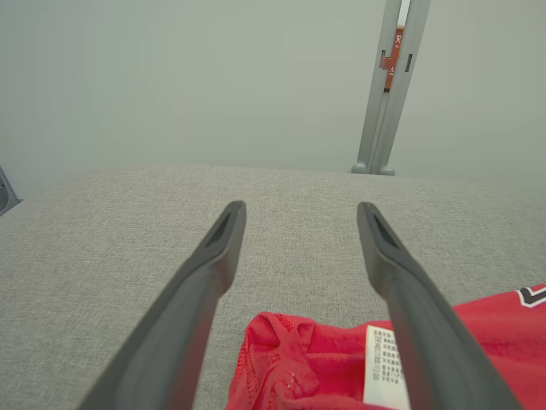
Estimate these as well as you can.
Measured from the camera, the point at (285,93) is 61 centimetres away.
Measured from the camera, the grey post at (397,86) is 57 centimetres away.
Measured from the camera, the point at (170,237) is 27 centimetres away.
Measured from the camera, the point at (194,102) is 64 centimetres away.
